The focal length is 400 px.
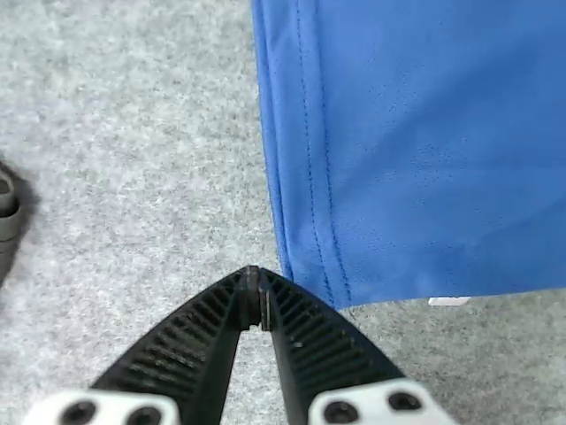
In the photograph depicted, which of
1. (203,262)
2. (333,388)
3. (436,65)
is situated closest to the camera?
(333,388)

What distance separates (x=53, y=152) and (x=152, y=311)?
75mm

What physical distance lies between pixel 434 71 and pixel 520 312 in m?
0.107

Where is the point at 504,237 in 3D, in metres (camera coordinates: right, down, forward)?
(0.091, 0.012, 0.160)

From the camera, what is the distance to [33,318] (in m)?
0.173

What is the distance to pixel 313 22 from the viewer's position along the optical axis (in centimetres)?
13.9

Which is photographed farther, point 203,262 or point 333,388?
point 203,262

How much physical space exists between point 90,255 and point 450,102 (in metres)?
0.151

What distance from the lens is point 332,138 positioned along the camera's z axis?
0.489 feet

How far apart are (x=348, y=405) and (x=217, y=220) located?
0.100 metres

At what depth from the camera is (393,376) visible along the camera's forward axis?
0.081m

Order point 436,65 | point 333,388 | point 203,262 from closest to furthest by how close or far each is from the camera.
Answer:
point 333,388, point 436,65, point 203,262

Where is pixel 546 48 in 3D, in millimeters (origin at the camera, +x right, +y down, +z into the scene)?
(96, -56, 142)

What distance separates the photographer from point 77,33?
0.143 m

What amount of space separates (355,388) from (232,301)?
0.138ft

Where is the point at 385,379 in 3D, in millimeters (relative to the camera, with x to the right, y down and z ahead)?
(22, 34, 81)

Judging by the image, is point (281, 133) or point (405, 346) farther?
point (405, 346)

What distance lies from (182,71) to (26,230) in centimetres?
9.0

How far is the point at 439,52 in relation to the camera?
5.58 inches

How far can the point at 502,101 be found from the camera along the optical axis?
14.7 cm

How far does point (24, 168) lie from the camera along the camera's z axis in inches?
6.14

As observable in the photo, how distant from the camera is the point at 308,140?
0.149 meters
